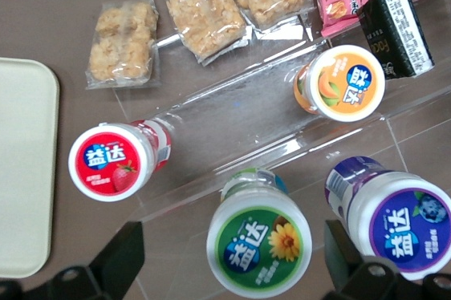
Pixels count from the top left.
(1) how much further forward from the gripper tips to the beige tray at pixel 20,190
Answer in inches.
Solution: 8.5
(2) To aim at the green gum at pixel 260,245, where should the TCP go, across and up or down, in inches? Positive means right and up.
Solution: (0.5, -0.5)
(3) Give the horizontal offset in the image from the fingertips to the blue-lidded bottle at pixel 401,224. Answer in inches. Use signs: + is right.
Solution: 3.3
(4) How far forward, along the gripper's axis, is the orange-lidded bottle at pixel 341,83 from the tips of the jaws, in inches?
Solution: 2.8
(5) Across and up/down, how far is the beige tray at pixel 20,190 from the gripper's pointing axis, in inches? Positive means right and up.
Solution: (-11.1, -2.6)
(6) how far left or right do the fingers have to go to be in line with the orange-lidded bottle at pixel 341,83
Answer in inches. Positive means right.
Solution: 2.7
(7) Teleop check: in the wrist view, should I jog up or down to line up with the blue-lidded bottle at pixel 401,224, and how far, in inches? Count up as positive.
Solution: -0.1
